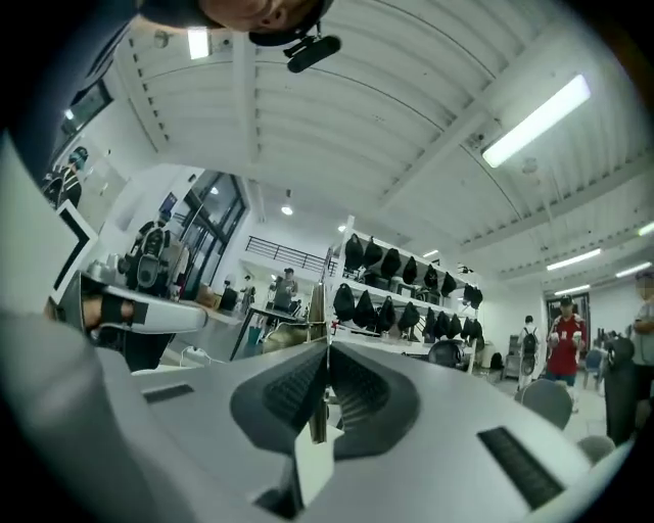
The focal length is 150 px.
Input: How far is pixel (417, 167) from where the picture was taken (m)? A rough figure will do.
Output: 1.4
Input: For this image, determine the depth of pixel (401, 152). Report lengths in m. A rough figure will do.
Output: 1.4
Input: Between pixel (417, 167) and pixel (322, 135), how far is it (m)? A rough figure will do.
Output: 1.1
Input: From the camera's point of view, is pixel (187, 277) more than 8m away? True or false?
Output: false
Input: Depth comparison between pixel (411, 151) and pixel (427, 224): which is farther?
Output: pixel (427, 224)
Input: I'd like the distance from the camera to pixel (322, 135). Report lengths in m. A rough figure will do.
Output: 1.4
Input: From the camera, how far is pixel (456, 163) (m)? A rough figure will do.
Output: 1.3
